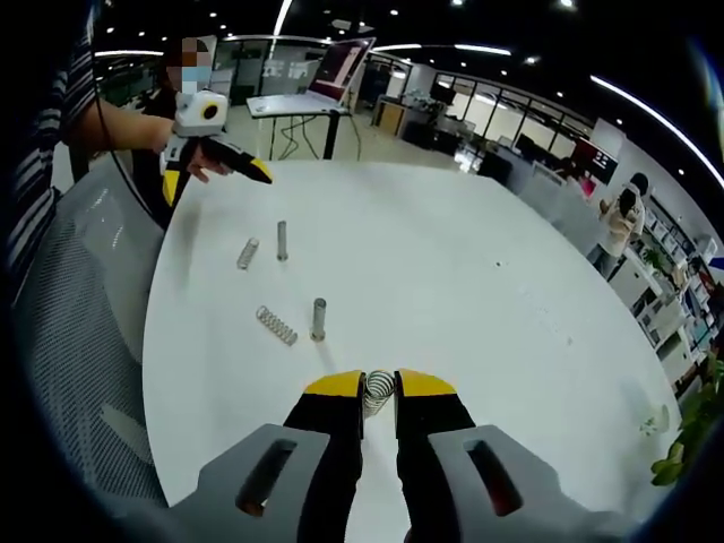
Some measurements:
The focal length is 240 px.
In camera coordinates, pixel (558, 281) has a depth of 46.7 cm.
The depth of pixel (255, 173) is 30.3 cm.
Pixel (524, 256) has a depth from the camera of 50.3 cm.
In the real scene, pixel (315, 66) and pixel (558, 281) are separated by 549.6 cm, point to point.
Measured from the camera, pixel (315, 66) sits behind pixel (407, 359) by 332.2 cm.
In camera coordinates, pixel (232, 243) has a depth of 31.6 cm.
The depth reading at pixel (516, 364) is 26.6 cm.
